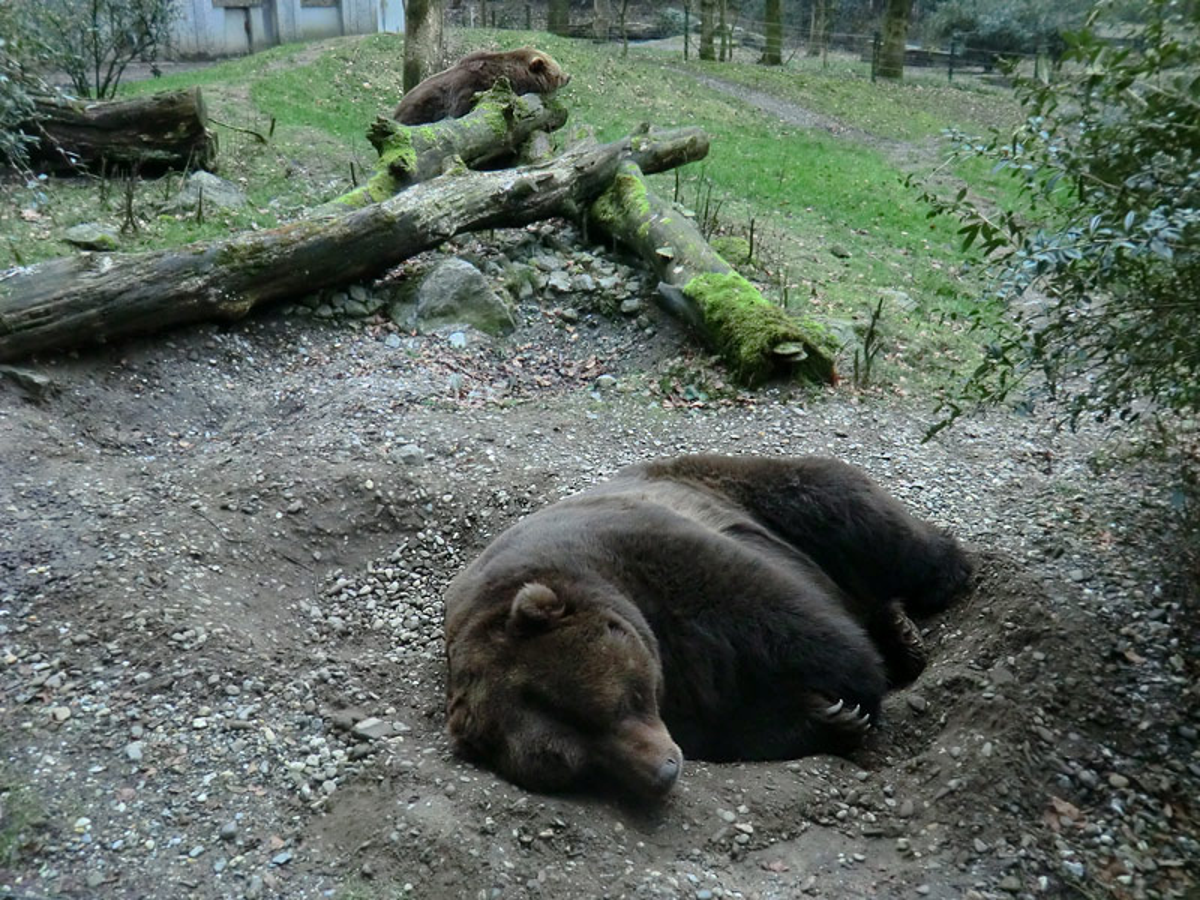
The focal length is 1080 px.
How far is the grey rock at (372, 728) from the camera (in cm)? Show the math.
Opposite edges: (351, 730), (392, 726)
Actual span ≈ 18.5 cm
Span in the image = √((392 - 351)² + (730 - 726)²) = 41 px
Depth = focal length · actual span / span in the image = 1080 · 18.5 / 41 = 487.3 cm
